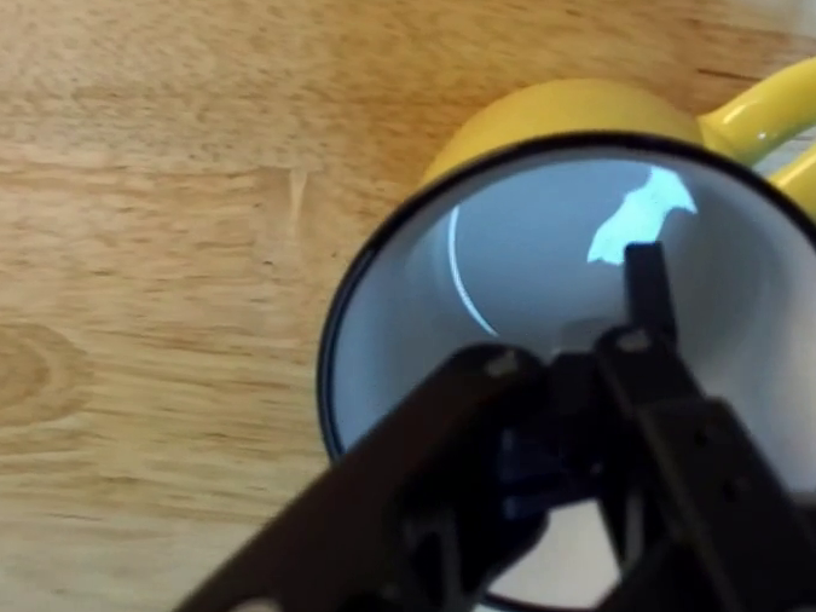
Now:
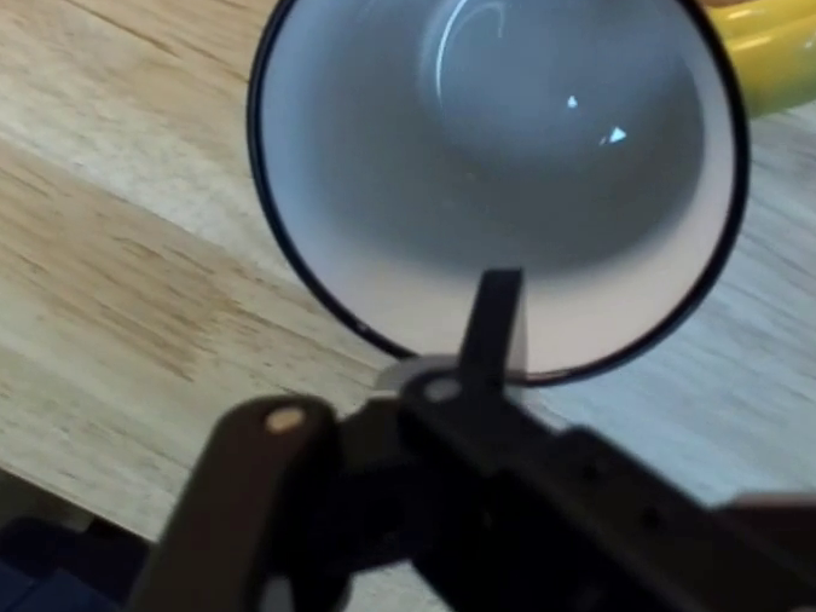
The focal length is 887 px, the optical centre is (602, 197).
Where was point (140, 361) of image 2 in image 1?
out of view
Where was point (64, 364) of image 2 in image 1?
out of view
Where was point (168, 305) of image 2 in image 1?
out of view
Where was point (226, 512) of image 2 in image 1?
on the gripper
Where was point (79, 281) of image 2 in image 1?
out of view
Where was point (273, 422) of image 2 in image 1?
on the gripper
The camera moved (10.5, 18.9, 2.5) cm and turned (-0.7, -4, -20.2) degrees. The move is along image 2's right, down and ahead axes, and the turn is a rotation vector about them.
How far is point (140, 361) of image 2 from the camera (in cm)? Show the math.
Same point in image 1: out of view, so can't triangulate
Depth by eye ~ 29.7 cm
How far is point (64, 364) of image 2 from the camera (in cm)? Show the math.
Same point in image 1: out of view, so can't triangulate
Depth by eye ~ 30.1 cm
